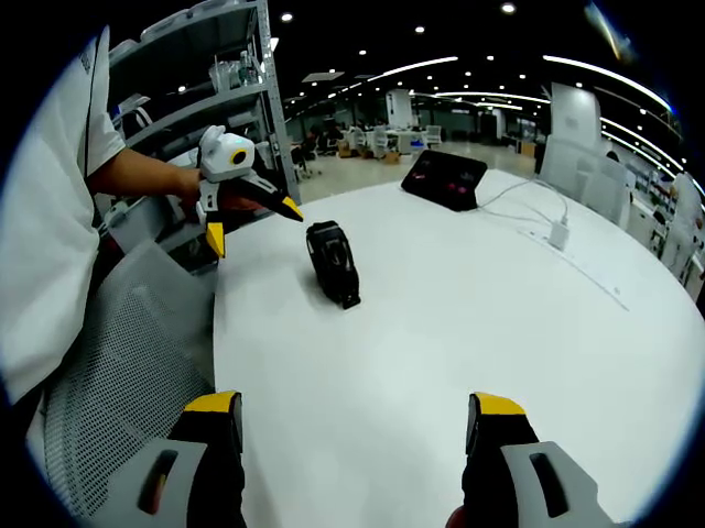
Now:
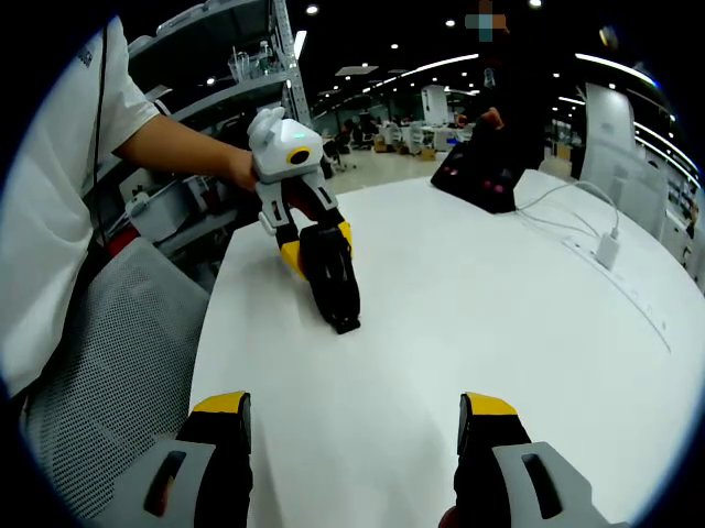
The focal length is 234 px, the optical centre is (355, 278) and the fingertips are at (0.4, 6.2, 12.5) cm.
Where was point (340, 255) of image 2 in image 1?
[343, 247]
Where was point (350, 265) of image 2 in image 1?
[351, 255]
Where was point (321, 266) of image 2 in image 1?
[329, 255]
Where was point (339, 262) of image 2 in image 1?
[344, 251]
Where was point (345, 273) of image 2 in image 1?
[348, 261]
